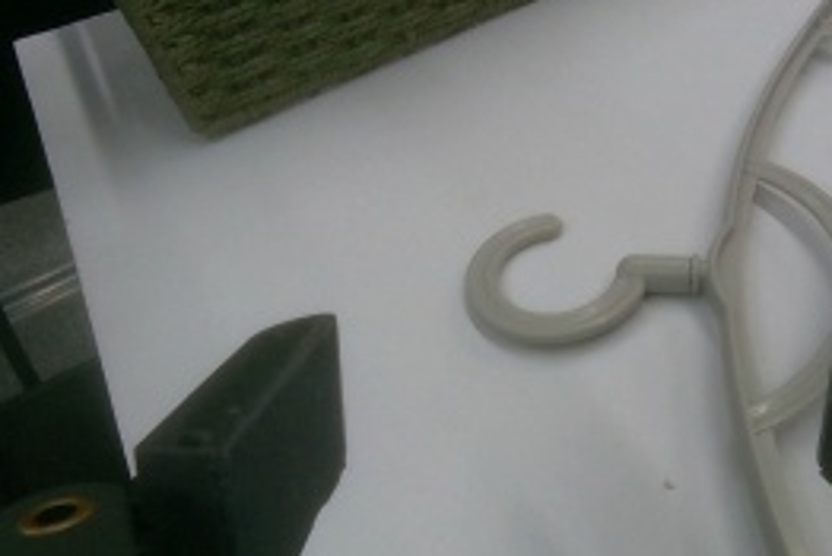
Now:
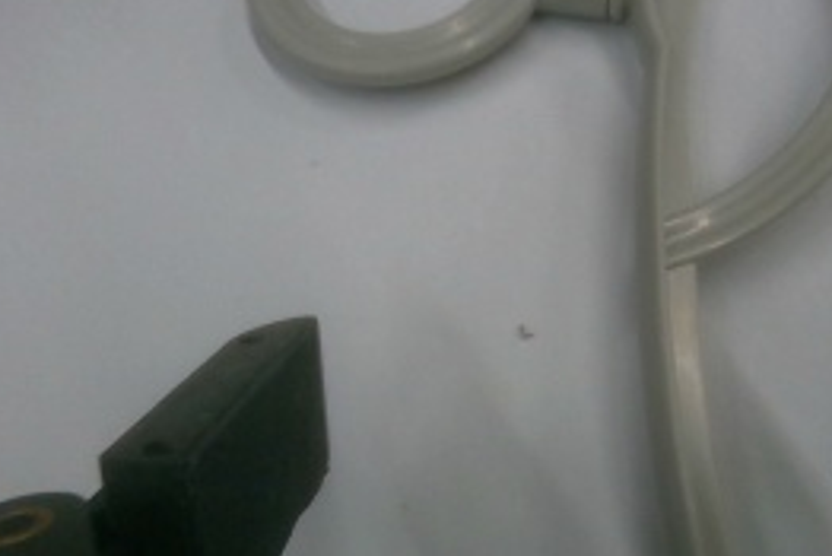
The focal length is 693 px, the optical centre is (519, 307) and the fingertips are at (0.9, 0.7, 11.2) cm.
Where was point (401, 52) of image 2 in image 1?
[563, 323]
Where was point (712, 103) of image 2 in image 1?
[765, 337]
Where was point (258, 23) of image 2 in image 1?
[473, 309]
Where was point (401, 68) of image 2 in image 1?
[565, 333]
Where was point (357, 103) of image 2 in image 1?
[538, 356]
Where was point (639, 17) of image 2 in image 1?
[710, 290]
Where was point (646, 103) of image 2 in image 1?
[723, 338]
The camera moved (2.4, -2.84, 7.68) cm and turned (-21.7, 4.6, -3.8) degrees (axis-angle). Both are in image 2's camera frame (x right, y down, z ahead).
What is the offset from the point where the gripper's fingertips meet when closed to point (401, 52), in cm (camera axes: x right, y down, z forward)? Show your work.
In image 1: (563, 323)
Lens distortion: small
Without the rotation = (563, 323) rotated by (21.7, -4.6, 3.8) degrees = (516, 51)
Shift in x = 516 - 401 = 115 px
Pixels from centre = 516 - 519 = -3 px
Depth = (focal length · move right - pixels from centre · move ahead) / shift = (693 · 2.4 - (-3) · 7.68) / 115 = (1663.2 - (-23.04)) / 115 = 1686.24 / 115 = 14.7 cm
Right of the camera = (x - centre x) · depth / focal length = (401 - 519) · 14.7 / 693 = -2.5 cm
Down from the camera = (y - centre y) · depth / focal length = (52 - 307) · 14.7 / 693 = -5.4 cm
Offset = (right, down, depth) - fingertips = (-2.5, -5.4, 14.7) - (0.9, 0.7, 11.2) = (-3.4, -6.1, 3.5) cm
Between the fingers? no
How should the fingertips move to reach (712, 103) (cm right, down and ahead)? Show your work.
In image 1: (765, 337)
Lens distortion: small
Without the rotation = (765, 337) rotated by (21.7, -4.6, 3.8) degrees = (721, 84)
Shift in y = 84 - 103 = -19 px
Pixels from centre = 84 - 307 = -223 px
Depth = (focal length · move down - pixels from centre · move ahead) / shift = (693 · (-2.84) - (-223) · 7.68) / (-19) = (-1968.12 - (-1712.64)) / (-19) = -255.48 / (-19) = 13.4 cm
Right of the camera = (x - centre x) · depth / focal length = (712 - 519) · 13.4 / 693 = 3.7 cm
Down from the camera = (y - centre y) · depth / focal length = (103 - 307) · 13.4 / 693 = -3.9 cm
Offset = (right, down, depth) - fingertips = (3.7, -3.9, 13.4) - (0.9, 0.7, 11.2) = (2.8, -4.6, 2.2) cm
Between the fingers? no
